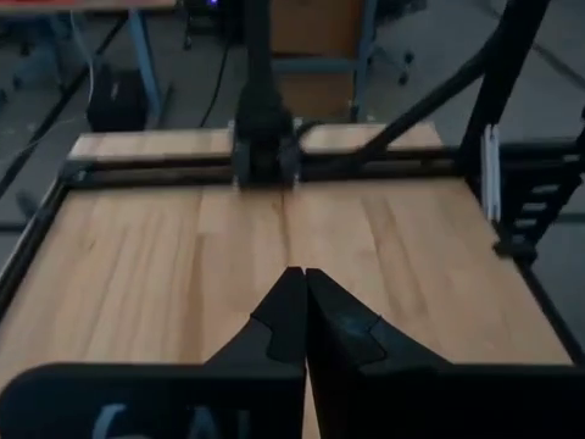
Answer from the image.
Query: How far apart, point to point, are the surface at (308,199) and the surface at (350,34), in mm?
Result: Between the surface at (308,199) and the surface at (350,34), the distance is 1811 millimetres.
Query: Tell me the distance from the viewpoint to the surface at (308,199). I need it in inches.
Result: The surface at (308,199) has a depth from the camera of 27.3 inches.
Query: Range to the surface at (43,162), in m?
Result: From the viewpoint of this photo, the surface at (43,162) is 2.194 metres away.
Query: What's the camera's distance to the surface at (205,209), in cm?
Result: Measured from the camera, the surface at (205,209) is 67.3 centimetres away.
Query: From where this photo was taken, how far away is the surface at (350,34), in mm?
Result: The range from the camera to the surface at (350,34) is 2190 millimetres.
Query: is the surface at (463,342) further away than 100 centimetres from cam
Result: No.
